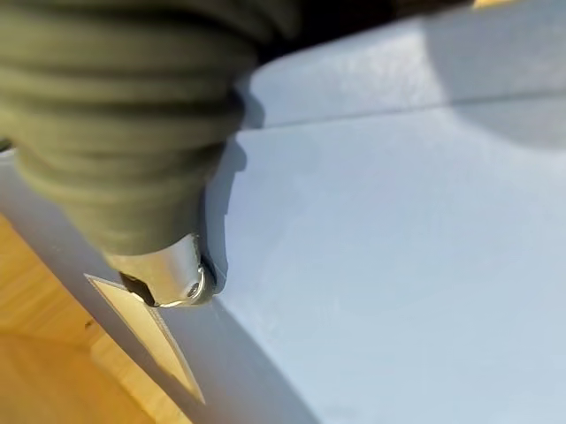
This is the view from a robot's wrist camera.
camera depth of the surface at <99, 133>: 5.6 centimetres
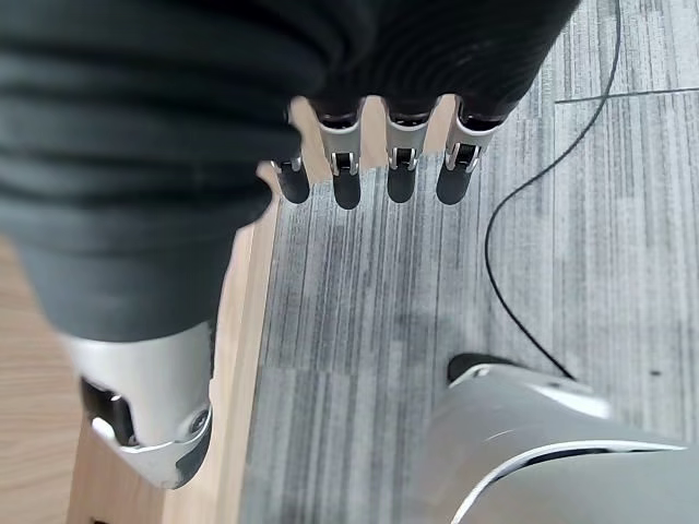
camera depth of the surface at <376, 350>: 61.6 centimetres
